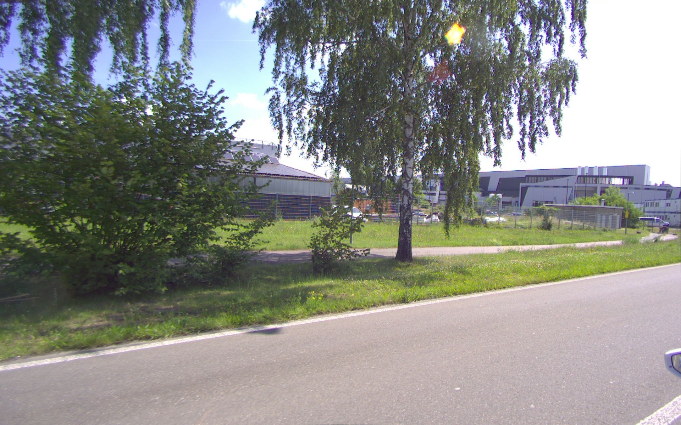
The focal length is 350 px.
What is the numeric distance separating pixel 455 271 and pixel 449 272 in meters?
0.30

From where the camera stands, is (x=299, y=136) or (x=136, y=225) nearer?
(x=136, y=225)

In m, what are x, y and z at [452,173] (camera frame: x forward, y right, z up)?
(12.08, 3.79, 1.38)

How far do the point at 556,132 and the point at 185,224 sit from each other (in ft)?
35.0

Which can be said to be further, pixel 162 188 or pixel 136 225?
pixel 162 188

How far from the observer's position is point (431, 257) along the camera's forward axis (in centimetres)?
1063

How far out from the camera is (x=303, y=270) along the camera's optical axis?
29.5 feet

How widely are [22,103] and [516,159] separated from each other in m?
11.5

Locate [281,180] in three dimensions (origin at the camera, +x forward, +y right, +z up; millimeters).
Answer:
(28057, -4936, 2669)

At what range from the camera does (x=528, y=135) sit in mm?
10828

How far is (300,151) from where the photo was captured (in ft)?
39.3

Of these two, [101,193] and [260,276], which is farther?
[260,276]

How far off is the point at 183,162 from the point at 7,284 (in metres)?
3.20

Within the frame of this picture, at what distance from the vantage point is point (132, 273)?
234 inches

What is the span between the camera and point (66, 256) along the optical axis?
5232 mm

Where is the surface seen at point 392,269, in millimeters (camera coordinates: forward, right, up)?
(9300, 1325, -1400)

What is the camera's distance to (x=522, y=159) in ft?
35.0

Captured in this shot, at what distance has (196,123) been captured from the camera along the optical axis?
6.03 metres

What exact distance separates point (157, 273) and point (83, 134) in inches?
90.6

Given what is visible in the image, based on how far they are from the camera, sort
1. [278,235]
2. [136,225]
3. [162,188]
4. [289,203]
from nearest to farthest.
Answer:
[136,225] < [162,188] < [278,235] < [289,203]

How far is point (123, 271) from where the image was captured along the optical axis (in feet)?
19.5

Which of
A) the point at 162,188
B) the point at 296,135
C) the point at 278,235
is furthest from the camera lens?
the point at 278,235

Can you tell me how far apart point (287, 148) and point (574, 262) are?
368 inches
